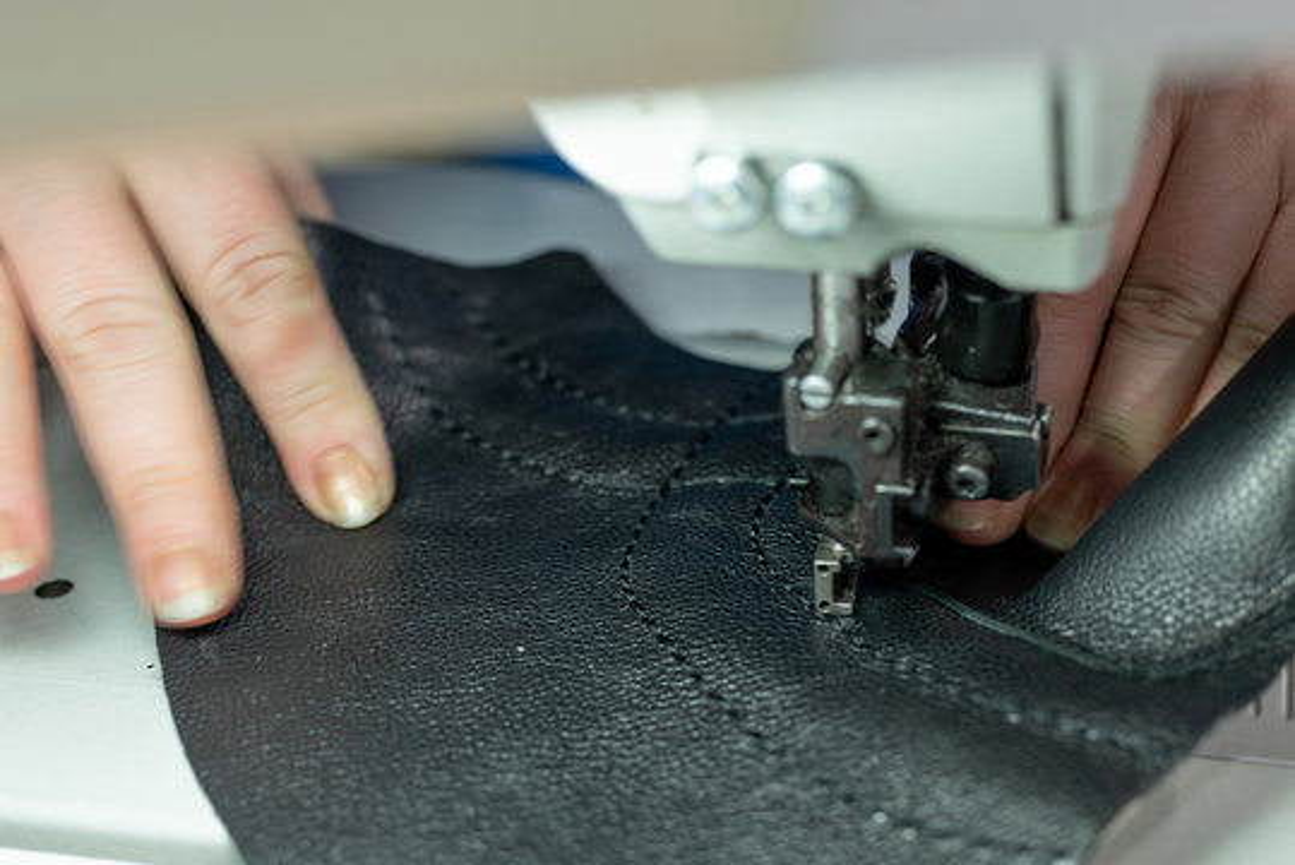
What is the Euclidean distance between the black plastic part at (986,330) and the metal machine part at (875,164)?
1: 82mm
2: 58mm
2
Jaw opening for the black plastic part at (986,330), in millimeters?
16mm
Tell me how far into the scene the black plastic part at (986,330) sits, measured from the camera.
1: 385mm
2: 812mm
1
